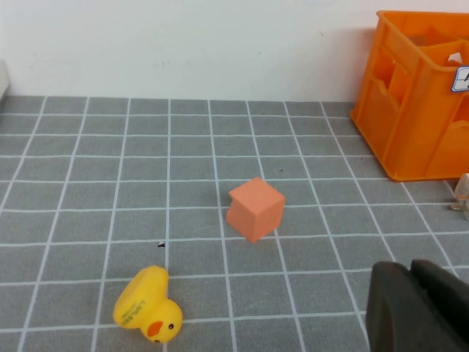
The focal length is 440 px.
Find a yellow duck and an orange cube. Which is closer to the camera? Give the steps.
Yellow duck: at (142, 307), depth ≈ 29.6 cm
Orange cube: at (254, 213), depth ≈ 37.2 cm
Compare the depths: 29.6 < 37.2
Closer: yellow duck
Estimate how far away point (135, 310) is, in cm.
29.5
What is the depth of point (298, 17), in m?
0.521
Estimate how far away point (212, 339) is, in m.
0.322
